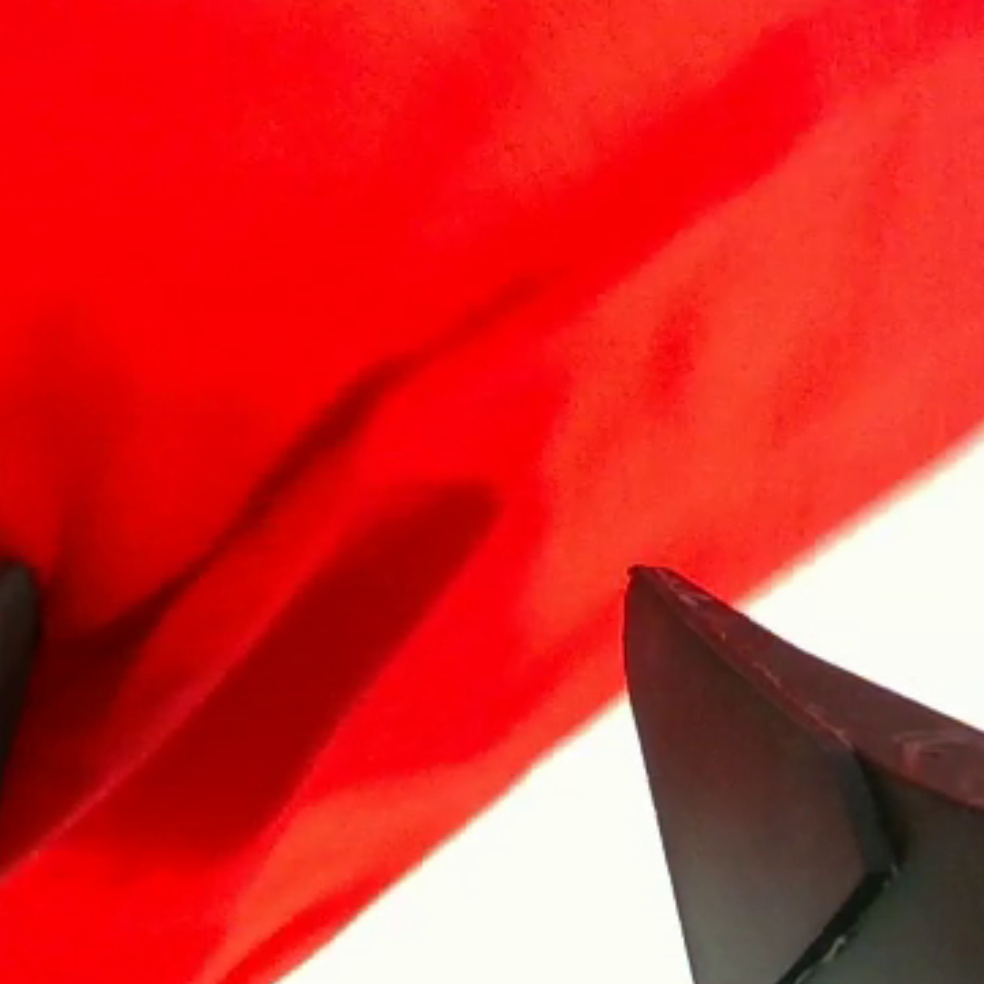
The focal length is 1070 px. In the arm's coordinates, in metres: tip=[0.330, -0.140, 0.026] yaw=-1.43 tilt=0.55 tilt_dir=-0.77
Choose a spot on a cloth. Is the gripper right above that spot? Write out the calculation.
Cloth: at (407, 350)
Going straight down, the gripper lands at: (303, 565)
Error right in the image ~ 0.019 m
Error up in the image ~ 0.029 m
Image right, in the arm's axes = (cos(yaw), sin(yaw)) = (cos(-1.43), sin(-1.43)) = (0.140, -0.990)
Image up, in the arm's axes = (-sin(yaw), cos(yaw)) = (0.990, 0.140)
Move = error right * image right + error up * image up = 0.019 * (0.140, -0.990) + 0.029 * (0.990, 0.140) = (0.031, -0.015) m
Goal = tip + move = (0.330, -0.140) + (0.031, -0.015) = (0.361, -0.155) m
Distance to move = sqrt(0.031**2 + (-0.015)**2) = 0.034 m
Lined up (within 0.02 m)? 0.034 >= 0.02, so no
